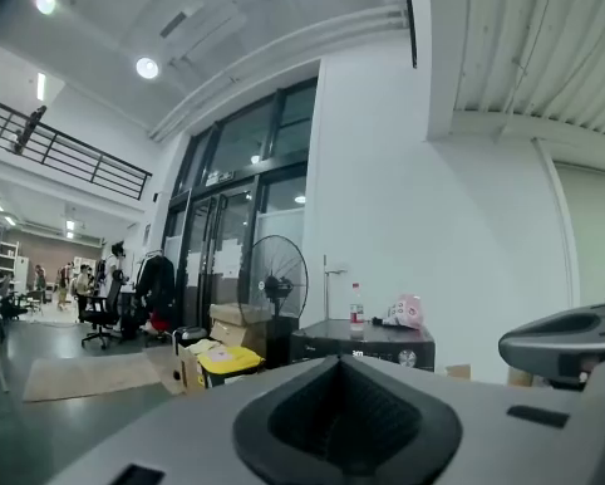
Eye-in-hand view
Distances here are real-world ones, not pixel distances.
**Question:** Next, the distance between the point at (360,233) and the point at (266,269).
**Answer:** ~121 centimeters

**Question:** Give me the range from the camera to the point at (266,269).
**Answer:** ~221 centimeters

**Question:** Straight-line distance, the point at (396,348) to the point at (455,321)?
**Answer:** ~89 centimeters

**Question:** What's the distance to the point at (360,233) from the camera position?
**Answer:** ~150 centimeters

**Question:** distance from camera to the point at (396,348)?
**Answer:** ~56 centimeters

